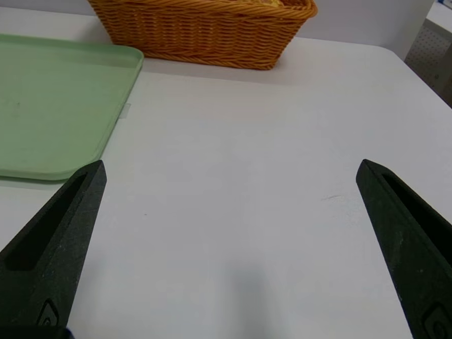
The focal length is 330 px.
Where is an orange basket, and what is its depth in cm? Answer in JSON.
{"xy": [231, 33], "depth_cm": 40.9}
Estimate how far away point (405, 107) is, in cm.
41.2
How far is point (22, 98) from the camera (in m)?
0.347
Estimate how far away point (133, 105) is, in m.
0.358
